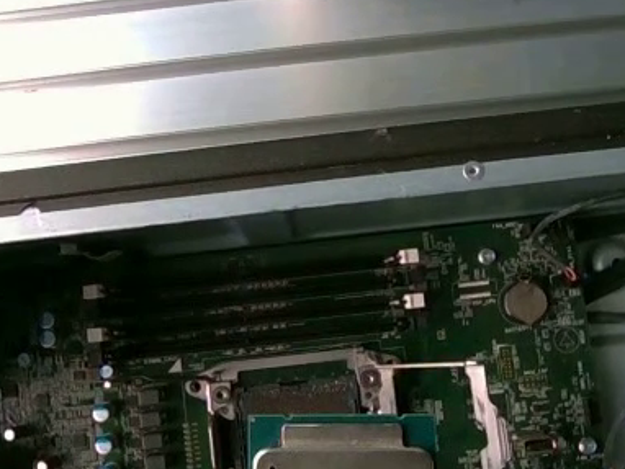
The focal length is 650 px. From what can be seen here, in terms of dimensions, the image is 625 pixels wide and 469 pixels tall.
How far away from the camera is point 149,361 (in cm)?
30.9

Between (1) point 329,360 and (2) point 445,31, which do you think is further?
(2) point 445,31

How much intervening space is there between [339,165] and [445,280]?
16.0 centimetres

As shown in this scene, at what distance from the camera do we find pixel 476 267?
0.314 m

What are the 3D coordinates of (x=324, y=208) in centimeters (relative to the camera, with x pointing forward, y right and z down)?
(24.7, 0.5, -1.0)

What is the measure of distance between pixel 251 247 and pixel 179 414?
0.286ft

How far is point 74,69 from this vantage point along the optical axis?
331 mm

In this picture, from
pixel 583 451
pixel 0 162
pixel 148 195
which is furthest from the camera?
pixel 0 162

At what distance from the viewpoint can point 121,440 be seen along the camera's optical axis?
11.98 inches

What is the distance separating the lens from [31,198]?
0.168 m

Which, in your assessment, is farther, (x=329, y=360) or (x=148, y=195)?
(x=329, y=360)

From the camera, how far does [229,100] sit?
1.075ft

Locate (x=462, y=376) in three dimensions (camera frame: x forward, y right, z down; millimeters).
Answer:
(307, 72, 68)

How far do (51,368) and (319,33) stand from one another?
213 mm

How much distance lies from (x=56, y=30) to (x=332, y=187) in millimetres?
234

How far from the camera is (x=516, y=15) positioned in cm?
32.9

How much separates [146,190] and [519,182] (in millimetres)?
97

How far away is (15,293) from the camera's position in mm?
312

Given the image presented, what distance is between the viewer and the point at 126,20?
334mm

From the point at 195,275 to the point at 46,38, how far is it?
14.6 cm

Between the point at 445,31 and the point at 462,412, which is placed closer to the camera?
the point at 462,412

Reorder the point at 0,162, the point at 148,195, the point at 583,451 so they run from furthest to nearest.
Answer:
the point at 0,162 > the point at 583,451 > the point at 148,195

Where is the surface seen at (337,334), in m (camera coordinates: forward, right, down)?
(0.309, 0.012, 0.048)
